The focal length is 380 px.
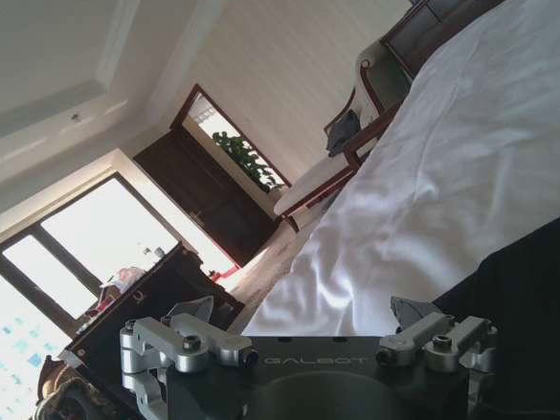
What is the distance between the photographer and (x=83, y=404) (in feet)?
8.288

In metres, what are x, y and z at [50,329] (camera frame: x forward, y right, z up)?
(4.120, -2.546, -1.328)

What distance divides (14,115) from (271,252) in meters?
2.791

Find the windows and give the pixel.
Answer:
[50, 274]

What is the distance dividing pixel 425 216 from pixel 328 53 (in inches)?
139.63

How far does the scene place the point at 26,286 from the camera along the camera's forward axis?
13.910 feet

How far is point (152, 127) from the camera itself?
4975 millimetres

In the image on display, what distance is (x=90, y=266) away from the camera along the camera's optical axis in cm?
472.8

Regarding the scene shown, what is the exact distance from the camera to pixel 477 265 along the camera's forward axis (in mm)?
258

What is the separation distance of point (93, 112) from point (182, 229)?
1.775m

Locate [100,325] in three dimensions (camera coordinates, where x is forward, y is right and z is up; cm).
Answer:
(254.6, -123.1, -79.4)

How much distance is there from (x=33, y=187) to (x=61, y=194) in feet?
1.827

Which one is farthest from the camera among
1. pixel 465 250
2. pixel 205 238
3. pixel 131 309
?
pixel 205 238

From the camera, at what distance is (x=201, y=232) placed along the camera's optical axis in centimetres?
483.1

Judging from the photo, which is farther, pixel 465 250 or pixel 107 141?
pixel 107 141

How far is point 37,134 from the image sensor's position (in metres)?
3.485

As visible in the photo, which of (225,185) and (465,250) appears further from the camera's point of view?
(225,185)

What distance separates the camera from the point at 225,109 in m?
4.522
